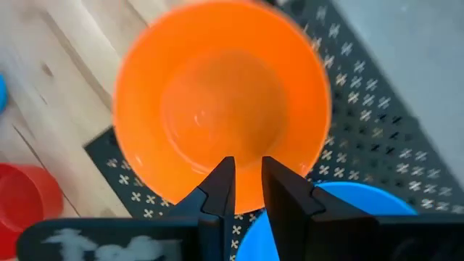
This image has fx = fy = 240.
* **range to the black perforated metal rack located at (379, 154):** 172 millimetres.
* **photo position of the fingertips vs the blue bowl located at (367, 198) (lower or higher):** Higher.
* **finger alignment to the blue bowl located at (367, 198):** Right: 64 millimetres and down: 23 millimetres.
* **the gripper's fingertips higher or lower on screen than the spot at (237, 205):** Higher.
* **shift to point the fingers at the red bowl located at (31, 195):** Left: 281 millimetres and down: 138 millimetres.
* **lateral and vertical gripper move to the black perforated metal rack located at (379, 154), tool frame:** Right: 98 millimetres and down: 21 millimetres.
